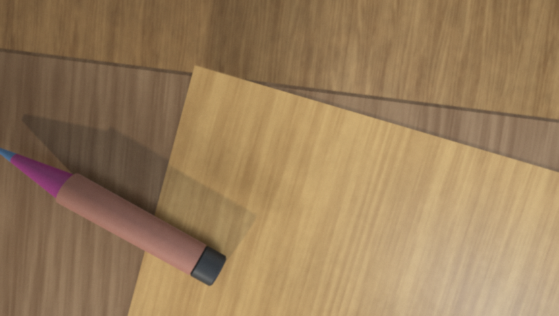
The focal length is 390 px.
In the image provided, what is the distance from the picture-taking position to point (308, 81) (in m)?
1.090

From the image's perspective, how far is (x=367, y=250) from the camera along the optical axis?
0.202 metres

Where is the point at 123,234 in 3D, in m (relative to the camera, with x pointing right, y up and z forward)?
(-0.073, -0.036, 0.182)

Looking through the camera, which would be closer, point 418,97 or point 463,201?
point 463,201

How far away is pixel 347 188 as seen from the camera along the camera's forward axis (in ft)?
0.652

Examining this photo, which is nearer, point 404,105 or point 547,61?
point 404,105

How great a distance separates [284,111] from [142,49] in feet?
3.258

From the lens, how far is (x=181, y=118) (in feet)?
0.634

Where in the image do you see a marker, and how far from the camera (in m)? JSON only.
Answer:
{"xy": [124, 219], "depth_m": 0.181}

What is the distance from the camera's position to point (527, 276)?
206mm

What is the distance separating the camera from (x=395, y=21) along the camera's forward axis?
1083 millimetres

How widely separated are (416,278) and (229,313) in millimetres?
100

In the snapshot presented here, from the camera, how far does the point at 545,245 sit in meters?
0.204

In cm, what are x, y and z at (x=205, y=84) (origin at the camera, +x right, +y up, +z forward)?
(-3.7, 3.6, 19.2)

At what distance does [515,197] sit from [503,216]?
1.2 centimetres

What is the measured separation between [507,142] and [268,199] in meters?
0.127

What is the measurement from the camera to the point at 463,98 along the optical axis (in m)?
1.107
